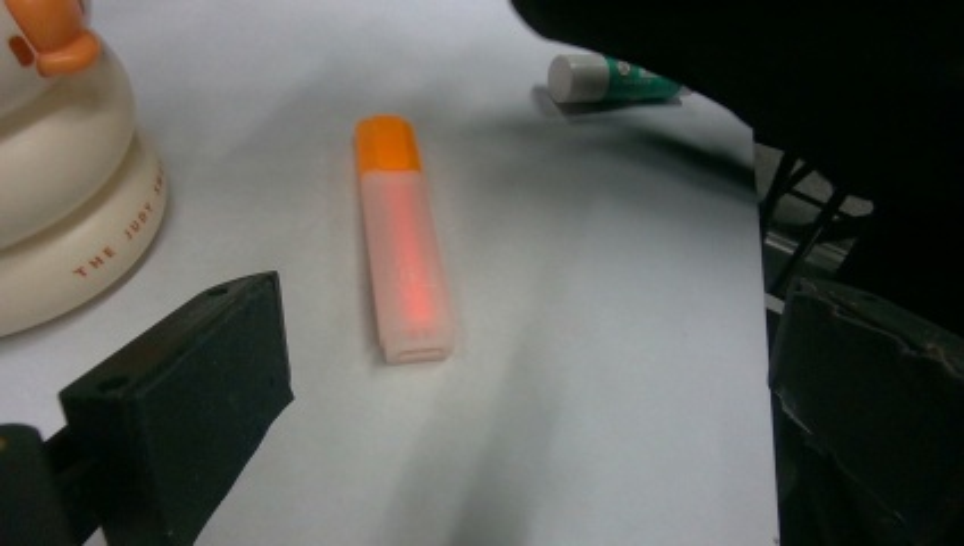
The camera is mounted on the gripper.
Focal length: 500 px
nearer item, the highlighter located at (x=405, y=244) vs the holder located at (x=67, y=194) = holder
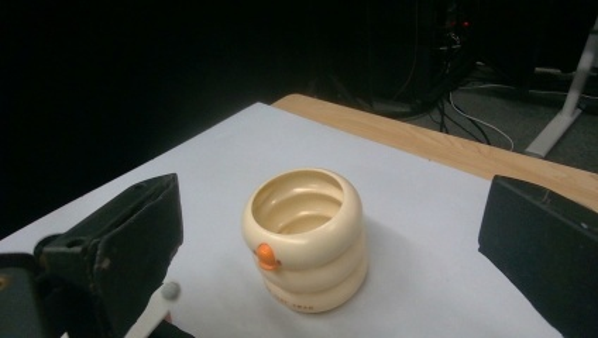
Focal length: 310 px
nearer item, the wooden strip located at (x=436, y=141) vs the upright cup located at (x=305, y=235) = upright cup
